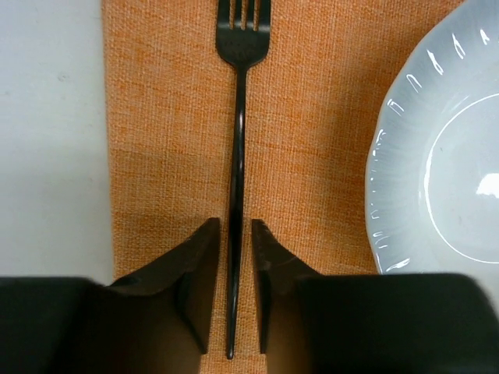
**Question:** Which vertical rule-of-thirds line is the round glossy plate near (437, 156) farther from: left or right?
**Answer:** left

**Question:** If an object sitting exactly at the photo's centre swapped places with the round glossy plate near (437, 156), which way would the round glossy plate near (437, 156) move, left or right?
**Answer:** left

